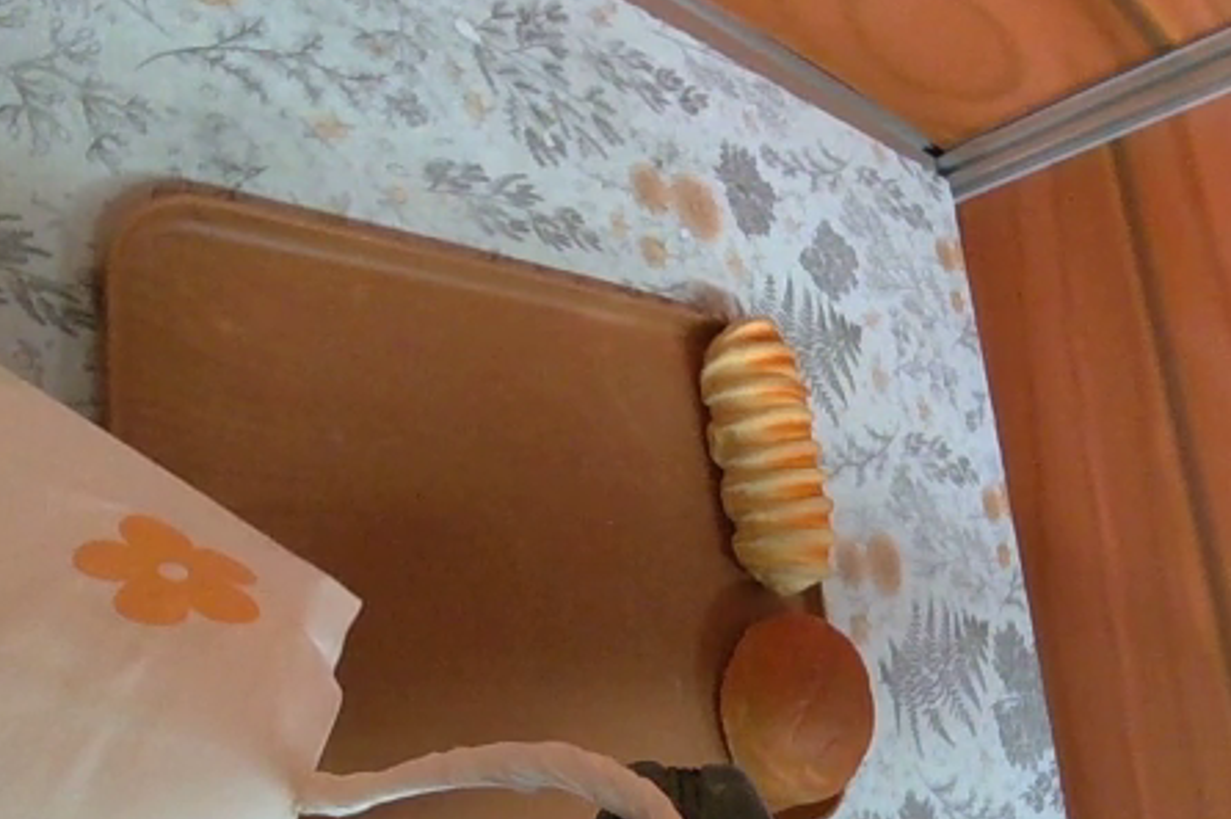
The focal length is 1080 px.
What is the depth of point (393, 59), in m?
0.475
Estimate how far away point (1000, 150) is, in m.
0.914
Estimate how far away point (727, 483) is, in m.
0.561
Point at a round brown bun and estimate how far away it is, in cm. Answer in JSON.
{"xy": [796, 696], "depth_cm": 51.3}
